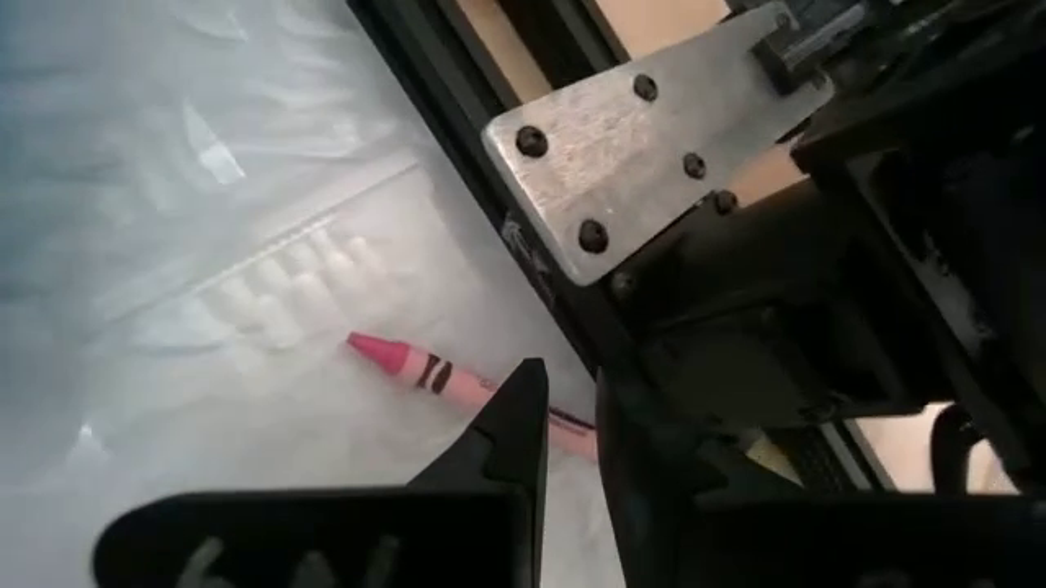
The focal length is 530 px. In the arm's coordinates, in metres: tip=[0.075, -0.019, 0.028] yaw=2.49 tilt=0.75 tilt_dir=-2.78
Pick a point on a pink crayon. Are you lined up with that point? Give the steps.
Pink crayon: pixel (415, 366)
Spot straight below the gripper: (496, 398)
Error right in the picture ≈ -0.025 m
Error up in the picture ≈ 0.006 m
Picture right, in the arm's axes = (cos(yaw), sin(yaw)) = (cos(2.49), sin(2.49)) = (-0.795, 0.606)
Picture up, in the arm's axes = (-sin(yaw), cos(yaw)) = (-0.606, -0.795)
Move = error right × picture right + error up × picture up = -0.025 × (-0.795, 0.606) + 0.006 × (-0.606, -0.795) = (0.016, -0.020) m
Target = tip + move = (0.075, -0.019) + (0.016, -0.020) = (0.091, -0.039) m
Length of the move = √(0.016² + (-0.020)²) = 0.026 m
Lined up (within 0.02 m)? 0.026 ≥ 0.02, so no
